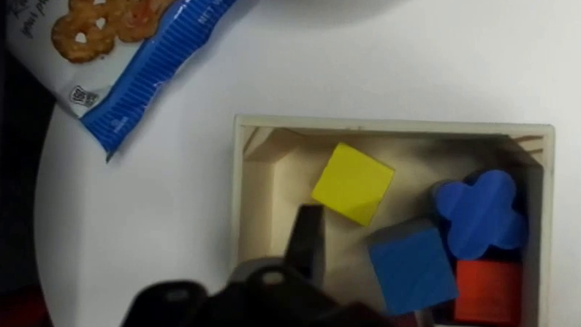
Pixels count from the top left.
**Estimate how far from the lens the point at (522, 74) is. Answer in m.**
Around 0.26 meters

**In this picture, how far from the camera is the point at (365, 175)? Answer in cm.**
Around 25 centimeters

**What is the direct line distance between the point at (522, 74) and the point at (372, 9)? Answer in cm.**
Around 9 centimeters

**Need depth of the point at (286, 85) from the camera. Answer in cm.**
Around 29 centimeters

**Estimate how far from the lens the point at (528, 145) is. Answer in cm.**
Around 20 centimeters

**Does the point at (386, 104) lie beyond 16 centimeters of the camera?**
Yes

